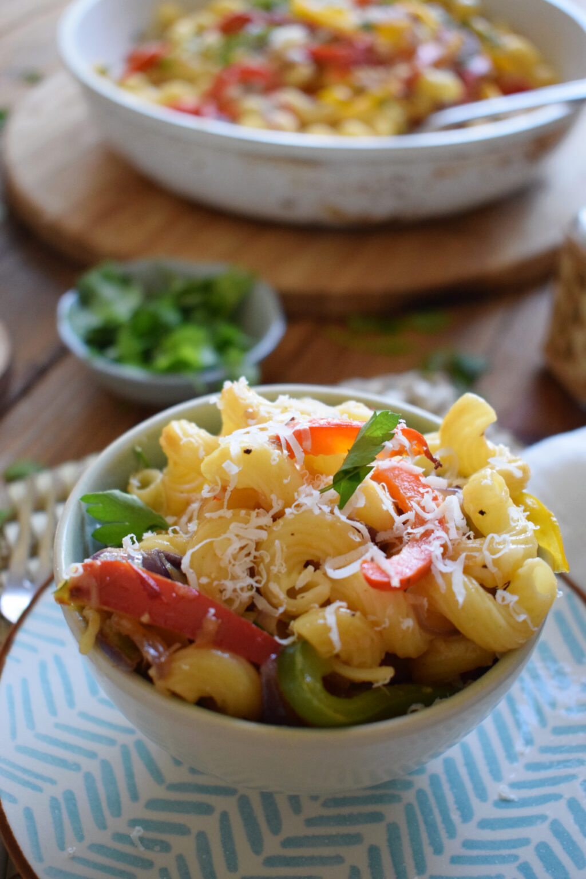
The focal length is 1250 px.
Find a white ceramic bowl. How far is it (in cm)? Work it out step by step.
Position in the image: (262, 740)
Opposite edges: (79, 483), (388, 779)
Apparent size = sqrt((388 - 79)^2 + (779 - 483)^2) = 428 px
True size ≈ 10.1 cm
Distance = focal length * true size / apparent size = 1250 * 10.1 / 428 = 29.5 cm
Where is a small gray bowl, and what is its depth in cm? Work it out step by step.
Position in the image: (177, 383)
Opposite edges: (75, 355), (285, 324)
Apparent size = sqrt((285 - 75)^2 + (355 - 324)^2) = 212 px
True size ≈ 9.1 cm
Distance = focal length * true size / apparent size = 1250 * 9.1 / 212 = 53.7 cm
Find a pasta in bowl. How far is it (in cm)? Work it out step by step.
Position in the image: (306, 581)
Opposite edges: (60, 588), (555, 581)
Apparent size = sqrt((555 - 60)^2 + (588 - 581)^2) = 495 px
True size ≈ 12.1 cm
Distance = focal length * true size / apparent size = 1250 * 12.1 / 495 = 30.6 cm
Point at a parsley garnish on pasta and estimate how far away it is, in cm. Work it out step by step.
Position in the image: (363, 454)
Opposite edges: (337, 505), (389, 412)
Apparent size = sqrt((389 - 337)^2 + (505 - 412)^2) = 107 px
True size ≈ 2.6 cm
Distance = focal length * true size / apparent size = 1250 * 2.6 / 107 = 30.4 cm
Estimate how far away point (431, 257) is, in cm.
62.5
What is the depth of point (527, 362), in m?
0.58
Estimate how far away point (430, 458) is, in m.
0.34
